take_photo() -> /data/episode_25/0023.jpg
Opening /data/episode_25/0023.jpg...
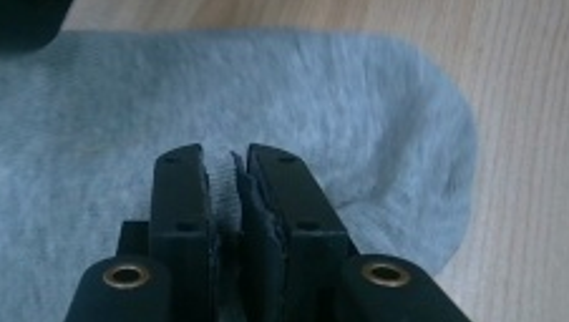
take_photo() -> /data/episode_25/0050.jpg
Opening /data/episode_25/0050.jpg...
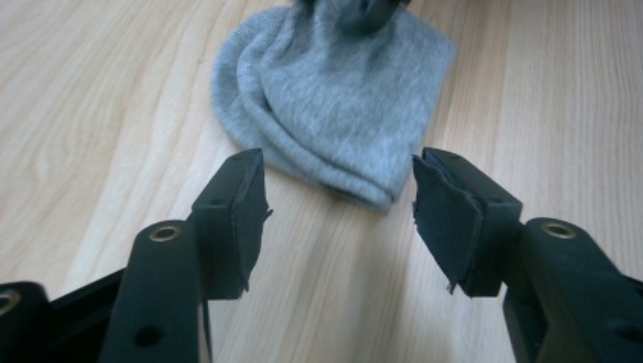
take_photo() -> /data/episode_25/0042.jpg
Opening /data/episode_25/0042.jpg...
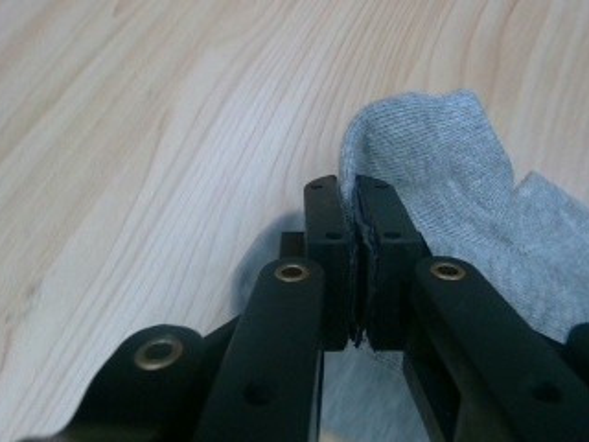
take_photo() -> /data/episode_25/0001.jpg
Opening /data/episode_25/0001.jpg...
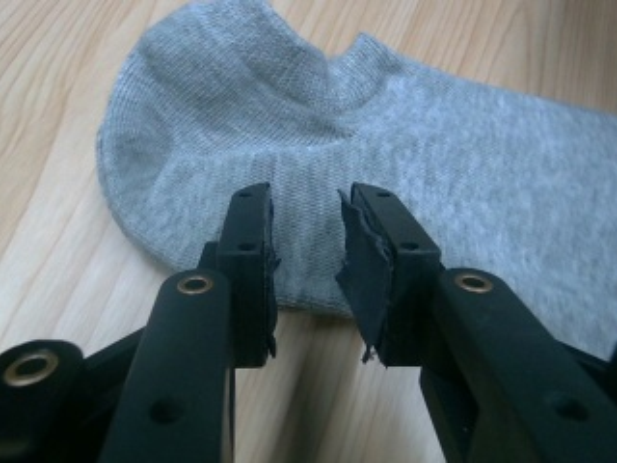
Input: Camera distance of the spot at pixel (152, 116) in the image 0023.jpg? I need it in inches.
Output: 4.9 inches
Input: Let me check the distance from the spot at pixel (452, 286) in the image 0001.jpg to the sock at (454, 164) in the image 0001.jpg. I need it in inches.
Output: 2.1 inches
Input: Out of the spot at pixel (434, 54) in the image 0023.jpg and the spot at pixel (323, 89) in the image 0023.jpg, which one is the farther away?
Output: The spot at pixel (434, 54) in the image 0023.jpg
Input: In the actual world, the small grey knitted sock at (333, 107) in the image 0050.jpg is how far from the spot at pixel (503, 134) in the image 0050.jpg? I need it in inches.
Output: 3.0 inches
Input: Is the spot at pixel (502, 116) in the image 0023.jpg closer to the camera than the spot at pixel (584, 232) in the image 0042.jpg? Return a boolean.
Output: False
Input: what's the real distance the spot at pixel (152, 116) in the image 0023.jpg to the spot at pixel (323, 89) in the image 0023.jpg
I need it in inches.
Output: 1.6 inches
